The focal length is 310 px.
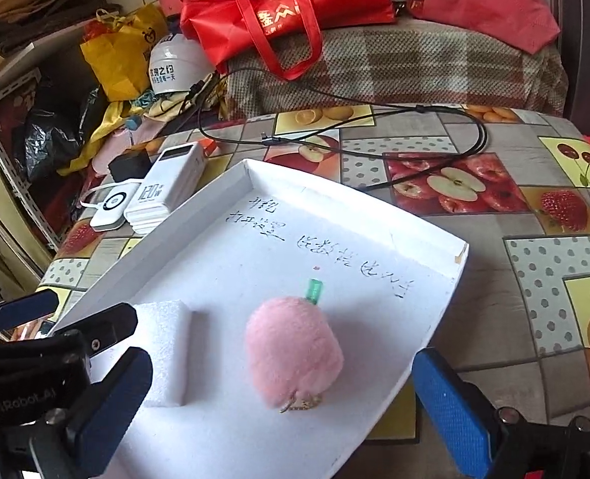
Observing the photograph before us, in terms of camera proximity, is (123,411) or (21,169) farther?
(21,169)

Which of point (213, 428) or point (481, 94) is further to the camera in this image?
point (481, 94)

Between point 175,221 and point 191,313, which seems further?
point 175,221

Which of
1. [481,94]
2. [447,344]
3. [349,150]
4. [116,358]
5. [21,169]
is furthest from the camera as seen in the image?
[21,169]

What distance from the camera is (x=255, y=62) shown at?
0.547 m

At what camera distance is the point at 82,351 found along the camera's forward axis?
102mm

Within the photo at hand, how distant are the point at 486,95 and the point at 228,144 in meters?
0.493

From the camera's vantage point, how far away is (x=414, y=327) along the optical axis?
20.9 cm

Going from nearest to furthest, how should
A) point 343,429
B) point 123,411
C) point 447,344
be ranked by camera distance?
point 123,411 → point 343,429 → point 447,344

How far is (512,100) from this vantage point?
45.2 cm

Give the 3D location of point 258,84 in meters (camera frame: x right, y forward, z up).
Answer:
(-0.072, 0.594, 0.327)

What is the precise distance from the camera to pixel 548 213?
0.254m

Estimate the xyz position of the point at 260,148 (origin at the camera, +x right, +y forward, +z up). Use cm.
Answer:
(-4.9, 44.1, 13.3)

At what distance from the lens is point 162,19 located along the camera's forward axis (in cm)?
67.0

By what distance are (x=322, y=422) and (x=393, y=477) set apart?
61 millimetres

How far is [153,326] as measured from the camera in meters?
0.225

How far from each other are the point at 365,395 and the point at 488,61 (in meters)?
0.591

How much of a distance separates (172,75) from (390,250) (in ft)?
2.199

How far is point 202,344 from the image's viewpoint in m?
0.229

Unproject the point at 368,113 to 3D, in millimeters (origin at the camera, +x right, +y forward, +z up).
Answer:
(116, 452, 198)

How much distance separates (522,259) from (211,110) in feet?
2.232

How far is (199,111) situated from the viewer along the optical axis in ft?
2.120

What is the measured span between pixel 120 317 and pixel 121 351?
5.27 inches
